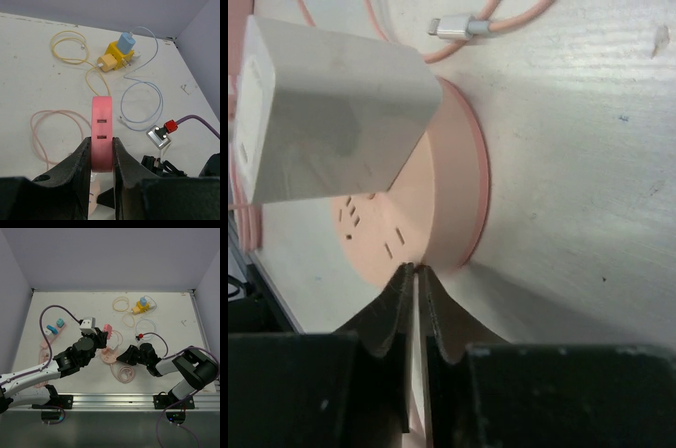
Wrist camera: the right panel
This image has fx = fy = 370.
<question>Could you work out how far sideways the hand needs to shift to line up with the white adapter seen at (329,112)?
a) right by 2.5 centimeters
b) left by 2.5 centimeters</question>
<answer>b)</answer>
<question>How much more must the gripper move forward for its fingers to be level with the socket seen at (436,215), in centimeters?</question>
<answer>0.9 centimeters</answer>
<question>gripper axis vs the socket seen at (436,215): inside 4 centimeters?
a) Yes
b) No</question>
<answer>a)</answer>
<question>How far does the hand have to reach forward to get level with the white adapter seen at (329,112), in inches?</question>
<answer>0.4 inches</answer>
